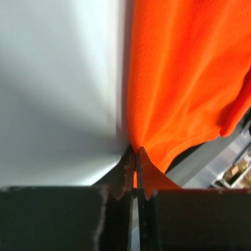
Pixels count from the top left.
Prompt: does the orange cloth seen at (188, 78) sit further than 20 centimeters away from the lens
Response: no

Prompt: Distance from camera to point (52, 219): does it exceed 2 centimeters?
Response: yes

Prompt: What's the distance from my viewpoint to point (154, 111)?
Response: ~12.2 centimeters

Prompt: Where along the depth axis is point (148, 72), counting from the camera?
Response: ~9.8 centimeters

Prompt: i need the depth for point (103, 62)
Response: ~8.3 centimeters

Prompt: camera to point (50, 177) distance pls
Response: ~11.0 centimeters

